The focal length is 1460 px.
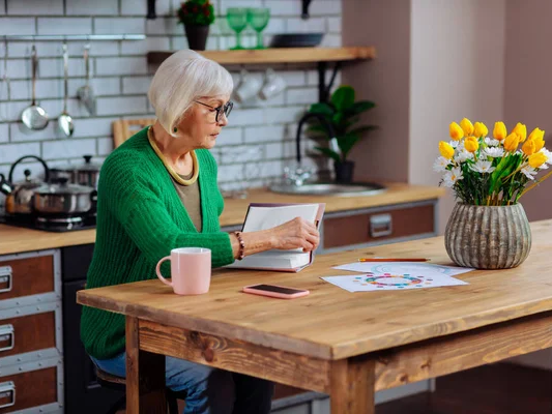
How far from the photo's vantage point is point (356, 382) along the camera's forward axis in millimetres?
3032

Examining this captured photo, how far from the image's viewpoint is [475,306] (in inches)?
132

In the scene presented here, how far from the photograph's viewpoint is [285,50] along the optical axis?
6.59 metres

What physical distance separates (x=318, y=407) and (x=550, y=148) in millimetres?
1883

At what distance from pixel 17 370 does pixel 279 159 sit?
2436 mm

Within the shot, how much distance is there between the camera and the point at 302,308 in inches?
132

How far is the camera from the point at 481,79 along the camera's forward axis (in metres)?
7.37

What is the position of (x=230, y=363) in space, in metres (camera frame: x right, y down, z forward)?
(-0.10, 0.35, 3.27)

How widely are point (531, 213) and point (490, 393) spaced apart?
1083mm

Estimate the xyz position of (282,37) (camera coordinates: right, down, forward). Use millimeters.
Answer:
(29, -789, 6787)

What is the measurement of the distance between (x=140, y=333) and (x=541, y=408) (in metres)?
3.38

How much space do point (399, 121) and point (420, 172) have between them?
0.89ft

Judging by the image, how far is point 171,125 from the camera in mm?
4217

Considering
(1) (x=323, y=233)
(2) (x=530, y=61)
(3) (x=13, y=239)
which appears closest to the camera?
(3) (x=13, y=239)

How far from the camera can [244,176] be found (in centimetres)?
675

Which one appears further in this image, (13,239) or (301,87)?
(301,87)

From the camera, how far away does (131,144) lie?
4.20m

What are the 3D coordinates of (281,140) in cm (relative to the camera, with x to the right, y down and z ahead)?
(3, -32, 708)

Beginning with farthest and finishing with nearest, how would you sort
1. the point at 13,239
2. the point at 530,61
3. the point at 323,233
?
the point at 530,61
the point at 323,233
the point at 13,239

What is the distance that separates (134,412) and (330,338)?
863mm

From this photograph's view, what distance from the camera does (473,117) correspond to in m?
7.35

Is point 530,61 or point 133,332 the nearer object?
point 133,332

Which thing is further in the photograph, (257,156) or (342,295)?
(257,156)
